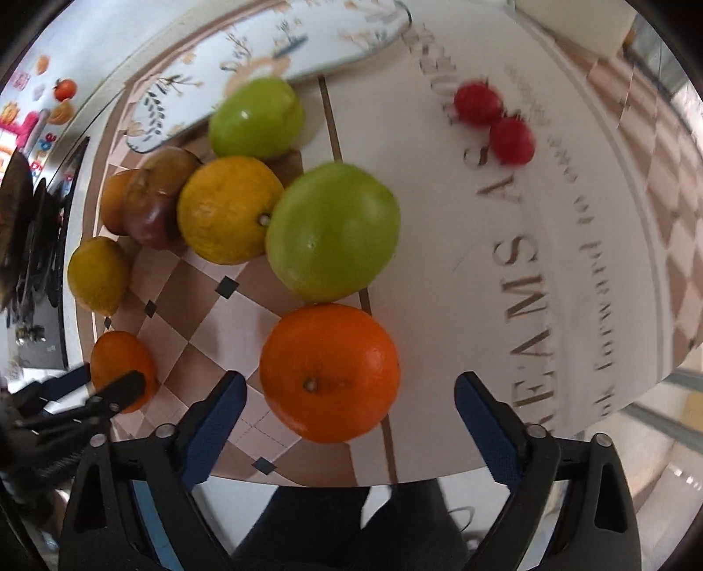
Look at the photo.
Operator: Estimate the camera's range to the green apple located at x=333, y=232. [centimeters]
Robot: 8.5
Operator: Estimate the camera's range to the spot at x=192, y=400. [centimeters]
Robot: 14.8
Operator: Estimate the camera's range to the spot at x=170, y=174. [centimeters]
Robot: 9.7
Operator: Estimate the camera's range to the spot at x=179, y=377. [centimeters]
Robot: 15.0
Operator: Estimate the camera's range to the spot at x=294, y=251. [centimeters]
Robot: 8.9
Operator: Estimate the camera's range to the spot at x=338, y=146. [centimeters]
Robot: 13.4
